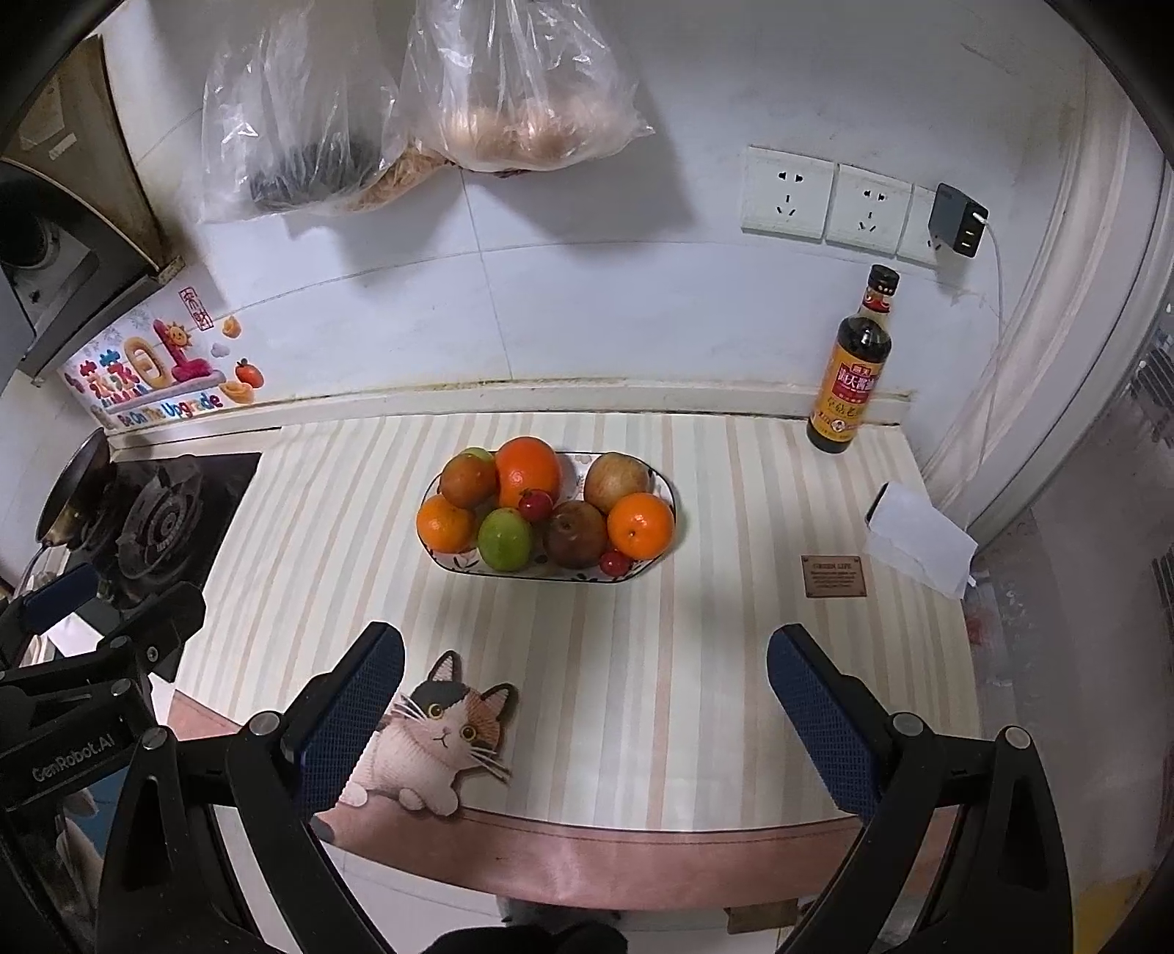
The bright orange at pixel (642, 525), as compared with the brown label card at pixel (829, 577), is found further to the left in the image.
Which way the patterned fruit plate at pixel (577, 461) moves to reach the sauce bottle at pixel (862, 349), left or right in the image: right.
Along the image's vertical axis, the brown label card at pixel (829, 577) is displaced from the sauce bottle at pixel (862, 349) in this direction: down.
Along the image's vertical axis, the sauce bottle at pixel (862, 349) is displaced from the bright orange at pixel (642, 525) in this direction: up.
